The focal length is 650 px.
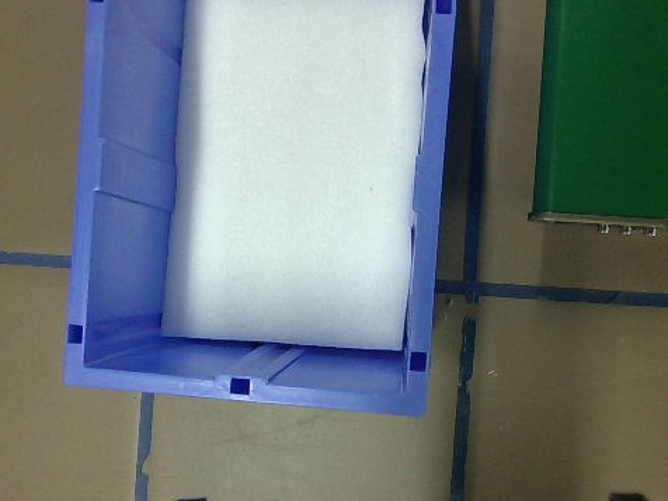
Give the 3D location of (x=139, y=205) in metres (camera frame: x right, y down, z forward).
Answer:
(-0.124, -0.028, 0.420)

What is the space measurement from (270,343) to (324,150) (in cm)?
14.4

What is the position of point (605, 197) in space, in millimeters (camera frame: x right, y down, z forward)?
(168, -33, 398)

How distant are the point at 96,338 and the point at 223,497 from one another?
7.43 inches

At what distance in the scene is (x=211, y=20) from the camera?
47.4cm

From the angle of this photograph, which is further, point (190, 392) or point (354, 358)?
point (354, 358)

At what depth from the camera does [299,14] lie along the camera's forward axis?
468mm

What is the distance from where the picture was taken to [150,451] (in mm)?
502

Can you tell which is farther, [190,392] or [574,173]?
[574,173]

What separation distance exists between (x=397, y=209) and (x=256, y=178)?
0.338 feet

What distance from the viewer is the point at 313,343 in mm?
454

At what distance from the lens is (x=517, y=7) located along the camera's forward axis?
0.478m

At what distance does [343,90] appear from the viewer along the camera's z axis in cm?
46.2

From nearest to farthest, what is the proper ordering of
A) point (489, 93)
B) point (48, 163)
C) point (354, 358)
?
point (354, 358) < point (489, 93) < point (48, 163)

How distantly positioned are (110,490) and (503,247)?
355 mm

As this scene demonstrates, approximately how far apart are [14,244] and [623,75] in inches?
18.05

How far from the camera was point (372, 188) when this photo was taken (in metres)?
0.456

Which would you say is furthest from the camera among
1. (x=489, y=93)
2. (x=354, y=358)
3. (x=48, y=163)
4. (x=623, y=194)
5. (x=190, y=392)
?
(x=48, y=163)

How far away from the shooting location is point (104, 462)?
1.661 feet

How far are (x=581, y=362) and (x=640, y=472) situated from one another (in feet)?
0.293

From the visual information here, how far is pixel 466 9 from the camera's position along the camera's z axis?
1.584 ft

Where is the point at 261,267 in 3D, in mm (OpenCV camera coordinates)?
(-51, 12, 461)
